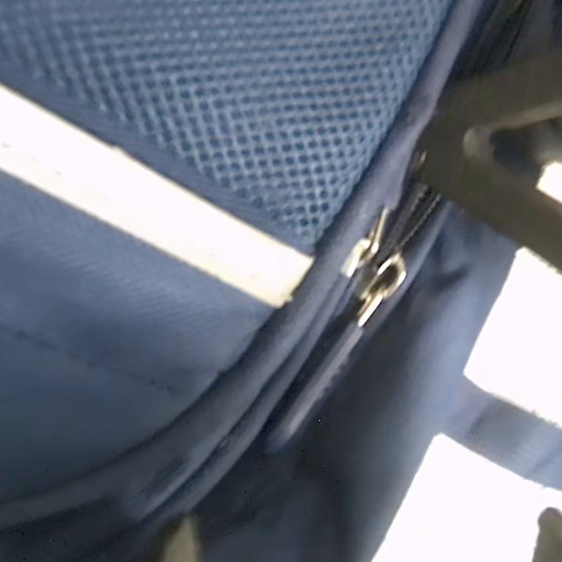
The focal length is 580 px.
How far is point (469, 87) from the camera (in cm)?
11.4
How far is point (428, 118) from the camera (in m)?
0.120
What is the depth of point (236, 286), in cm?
10.7
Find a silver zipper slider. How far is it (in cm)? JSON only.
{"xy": [391, 275], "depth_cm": 12.9}
